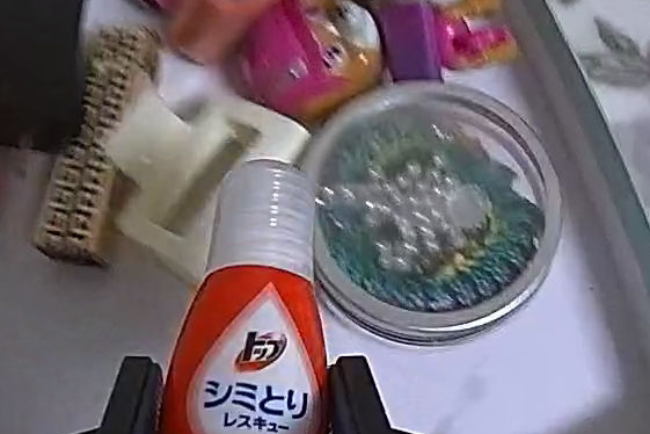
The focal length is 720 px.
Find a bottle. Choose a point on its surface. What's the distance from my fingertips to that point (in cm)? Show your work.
Where the fingertips would meet: at (241, 386), depth ~ 12.9 cm
Bottle: at (247, 395), depth ~ 10.5 cm
Forward = object depth - fingertip depth = 10.5 - 12.9 = -2.4 cm
Right of the fingertips ~ 0.1 cm
Down from the fingertips ~ -0.6 cm
Straight-line distance = sqrt(forward**2 + right**2 + down**2) = sqrt((-2.4)**2 + 0.1**2 + (-0.6)**2) = 2.5 cm
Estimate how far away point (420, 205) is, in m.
0.175
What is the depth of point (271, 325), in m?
0.111
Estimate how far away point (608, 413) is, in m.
0.172
